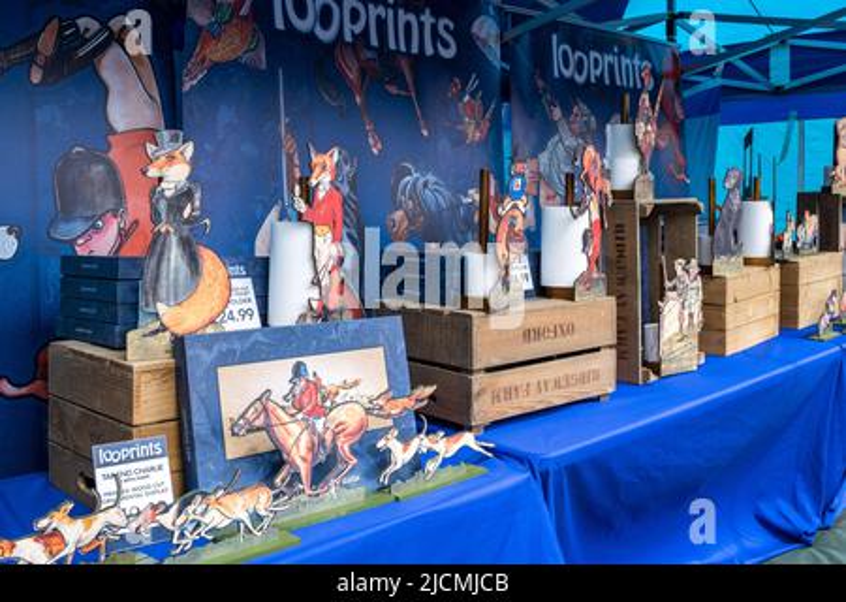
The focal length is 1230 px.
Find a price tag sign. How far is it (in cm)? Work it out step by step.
Location: (134, 482)
Edge pixels: (130, 441), (138, 544)
Size in pixels = sqrt((138 - 130)**2 + (544 - 441)**2) = 103 px
True size ~ 17.7 cm
Distance = focal length * true size / size in pixels = 1230 * 17.7 / 103 = 211.4 cm
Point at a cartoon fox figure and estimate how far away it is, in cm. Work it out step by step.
Location: (328, 237)
Edge pixels: (311, 145), (337, 316)
Size in pixels = sqrt((337 - 311)**2 + (316 - 145)**2) = 173 px
True size ~ 36.3 cm
Distance = focal length * true size / size in pixels = 1230 * 36.3 / 173 = 258.1 cm
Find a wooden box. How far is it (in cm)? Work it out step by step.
Location: (512, 358)
Edge pixels: (410, 367), (613, 348)
Size in pixels = sqrt((613 - 410)**2 + (367 - 348)**2) = 204 px
True size ~ 46.6 cm
Distance = focal length * true size / size in pixels = 1230 * 46.6 / 204 = 281.0 cm
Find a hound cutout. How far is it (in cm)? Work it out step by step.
Location: (226, 514)
Edge pixels: (175, 529), (286, 499)
Size in pixels = sqrt((286 - 175)**2 + (529 - 499)**2) = 115 px
True size ~ 19.8 cm
Distance = focal length * true size / size in pixels = 1230 * 19.8 / 115 = 211.8 cm
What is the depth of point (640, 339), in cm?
328.9
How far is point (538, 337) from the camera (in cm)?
284.5
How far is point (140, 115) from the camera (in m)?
3.21
